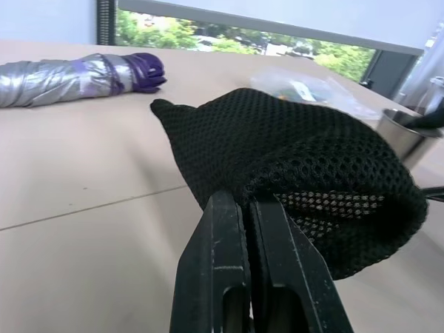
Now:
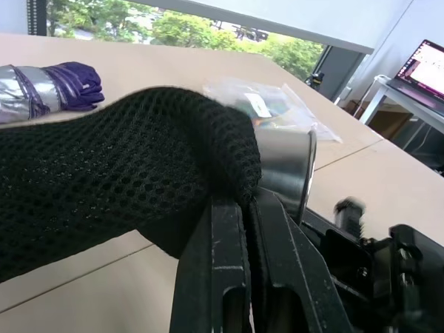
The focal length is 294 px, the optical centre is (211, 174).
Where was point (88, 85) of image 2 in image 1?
[154, 69]
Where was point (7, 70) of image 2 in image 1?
[96, 55]
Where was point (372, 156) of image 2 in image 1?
hidden
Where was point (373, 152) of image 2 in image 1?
hidden
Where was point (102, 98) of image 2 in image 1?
[163, 81]
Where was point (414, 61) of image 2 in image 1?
out of view
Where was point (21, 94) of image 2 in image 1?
[105, 72]
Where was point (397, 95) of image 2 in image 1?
out of view
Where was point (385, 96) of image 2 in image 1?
out of view
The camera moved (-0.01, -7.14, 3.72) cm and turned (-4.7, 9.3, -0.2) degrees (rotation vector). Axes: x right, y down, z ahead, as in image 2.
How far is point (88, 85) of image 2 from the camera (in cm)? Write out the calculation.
In image 1: (154, 69)
Lens distortion: small
Without the rotation = (154, 69) rotated by (4.7, -9.3, 0.2) degrees = (100, 35)
Disparity in y = 35 - 85 = -50 px
Pixels from centre = 35 - 174 = -139 px
Depth = (focal length * move down - pixels from centre * move ahead) / disparity = (294 * (-7.14) - (-139) * 3.72) / (-50) = (-2099.16 - (-517.08)) / (-50) = -1582.08 / (-50) = 31.6 cm
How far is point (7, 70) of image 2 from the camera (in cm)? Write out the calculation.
In image 1: (96, 55)
Lens distortion: small
Without the rotation = (96, 55) rotated by (4.7, -9.3, 0.2) degrees = (31, 14)
Disparity in y = 14 - 70 = -56 px
Pixels from centre = 14 - 174 = -160 px
Depth = (focal length * move down - pixels from centre * move ahead) / disparity = (294 * (-7.14) - (-160) * 3.72) / (-56) = (-2099.16 - (-595.2)) / (-56) = -1503.96 / (-56) = 26.9 cm
